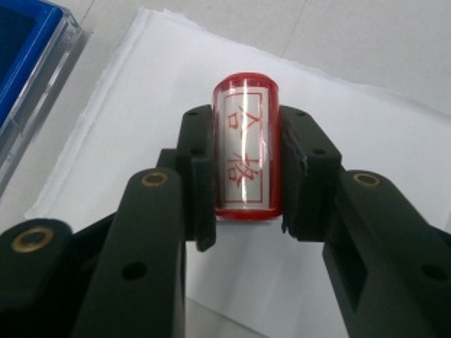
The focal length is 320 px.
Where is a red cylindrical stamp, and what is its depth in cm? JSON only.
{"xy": [245, 105], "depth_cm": 9.8}
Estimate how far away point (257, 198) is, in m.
0.095
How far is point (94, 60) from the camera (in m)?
0.141
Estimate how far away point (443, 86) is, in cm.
13.8
